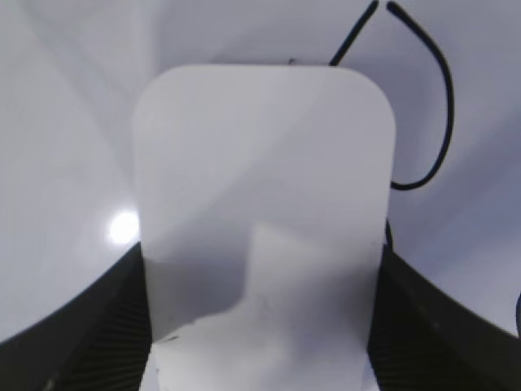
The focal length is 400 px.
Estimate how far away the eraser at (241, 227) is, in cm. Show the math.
Actual size ≈ 6.2 cm
Opposite edges: (140, 227), (384, 227)
Size in pixels = 384 - 140 = 244 px
Distance from the camera = focal length · actual size / size in pixels = 400 · 6.2 / 244 = 10.2 cm
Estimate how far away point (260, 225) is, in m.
0.102
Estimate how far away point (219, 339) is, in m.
0.110
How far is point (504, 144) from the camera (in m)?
0.123
